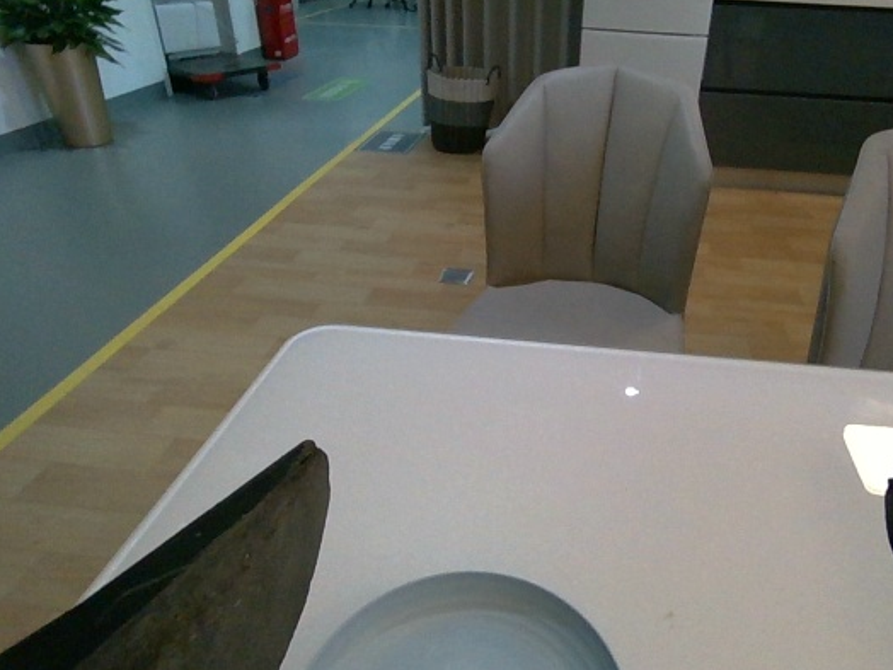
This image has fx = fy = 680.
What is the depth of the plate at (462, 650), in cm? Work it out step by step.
True size ~ 18.5 cm
Opposite edges: (321, 650), (607, 650)
Size in pixels = 607 - 321 = 286 px
Depth = focal length * true size / size in pixels = 680 * 18.5 / 286 = 44.0 cm
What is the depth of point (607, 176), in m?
1.247
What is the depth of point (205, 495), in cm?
57.4
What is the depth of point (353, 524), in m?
0.547
